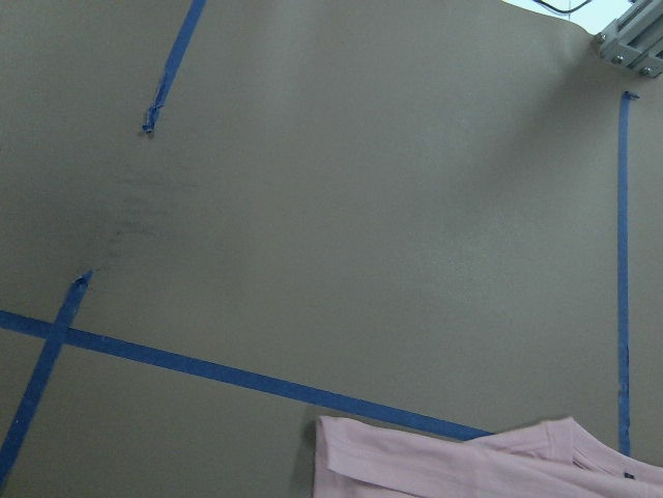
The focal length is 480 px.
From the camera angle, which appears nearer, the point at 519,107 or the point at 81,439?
the point at 81,439

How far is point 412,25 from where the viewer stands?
434 mm

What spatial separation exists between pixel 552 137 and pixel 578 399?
0.226 m

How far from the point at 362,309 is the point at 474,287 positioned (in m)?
0.093

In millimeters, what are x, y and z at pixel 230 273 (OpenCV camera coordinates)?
(-69, 15, 328)

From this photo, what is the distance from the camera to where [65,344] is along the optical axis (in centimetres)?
29.2

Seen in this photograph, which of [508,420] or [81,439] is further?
[508,420]

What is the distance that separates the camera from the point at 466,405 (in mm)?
338

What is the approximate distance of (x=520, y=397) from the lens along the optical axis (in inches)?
13.75

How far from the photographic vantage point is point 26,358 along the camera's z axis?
0.936ft

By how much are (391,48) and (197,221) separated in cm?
23.0

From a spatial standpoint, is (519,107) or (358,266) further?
(519,107)

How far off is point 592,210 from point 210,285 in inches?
12.87

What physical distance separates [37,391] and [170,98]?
0.217 m

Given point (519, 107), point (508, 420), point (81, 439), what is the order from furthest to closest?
point (519, 107), point (508, 420), point (81, 439)

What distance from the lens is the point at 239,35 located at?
0.389 m

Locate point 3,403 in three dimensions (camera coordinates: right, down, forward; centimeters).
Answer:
(-18.9, 8.7, 27.6)

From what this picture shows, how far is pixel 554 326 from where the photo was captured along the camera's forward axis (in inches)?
14.73

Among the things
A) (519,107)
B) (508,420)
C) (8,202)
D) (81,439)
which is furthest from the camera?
(519,107)

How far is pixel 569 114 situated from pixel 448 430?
30.8cm

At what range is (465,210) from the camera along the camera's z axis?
1.273ft

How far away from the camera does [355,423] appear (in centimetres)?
31.4

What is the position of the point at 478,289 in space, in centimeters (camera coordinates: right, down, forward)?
(11.2, 2.9, 36.8)
